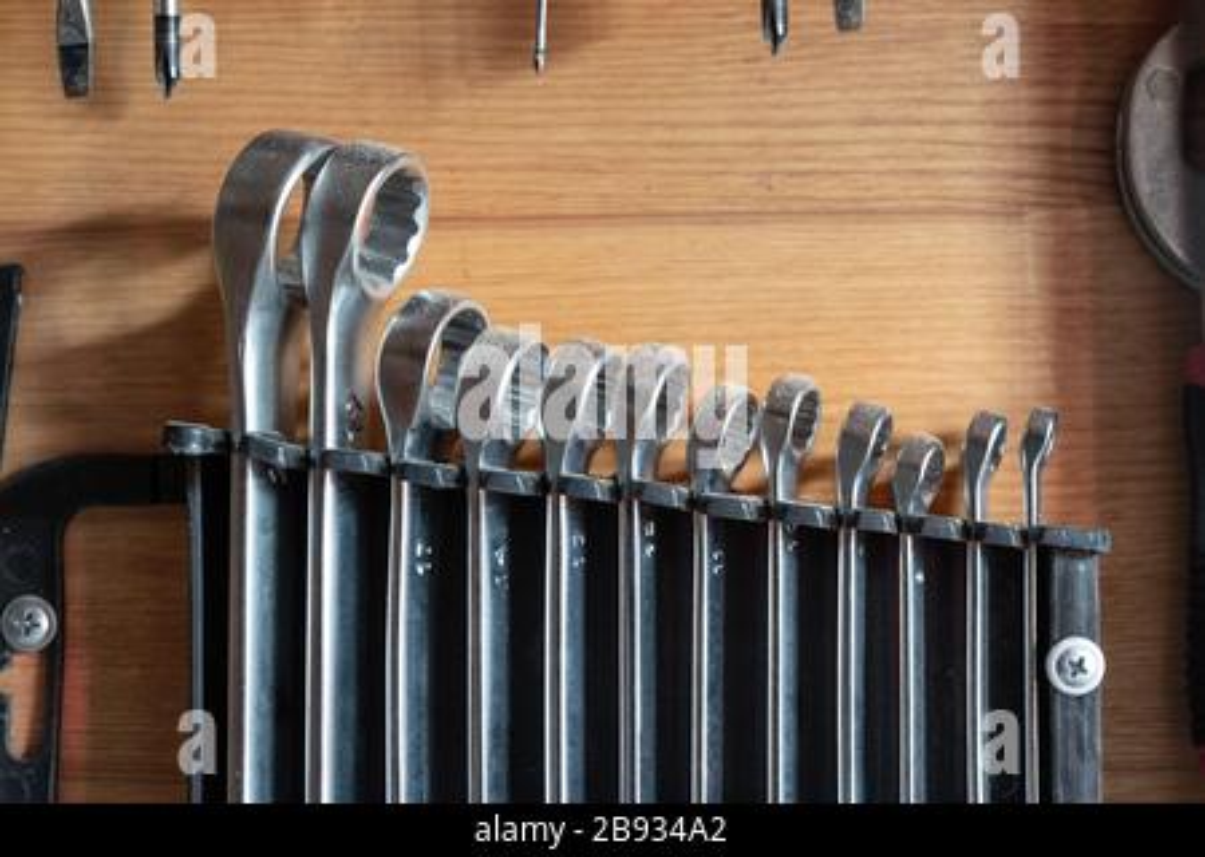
the box end wrench @ 253,486–pixel 1,12 distance (inches)	7.5
depth of the box end wrench @ 253,486 (inches)	39.3
the black plastic wrench rack @ 681,636 depth (from camera) (inches)	39.9
pixel 1,12 range from camera (inches)	41.4
pixel 65,87 distance to camera (inches)	40.8
Distance (pixel 65,87, the black plastic wrench rack @ 681,636) (inches)	10.8
